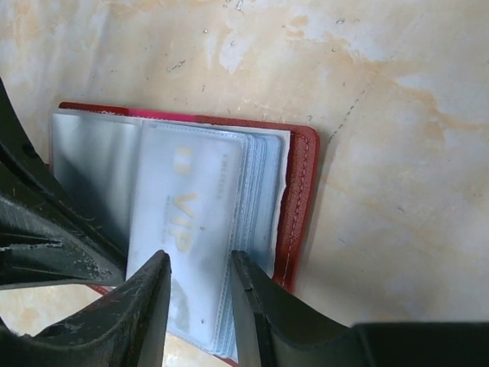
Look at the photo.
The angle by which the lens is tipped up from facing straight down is 31°.
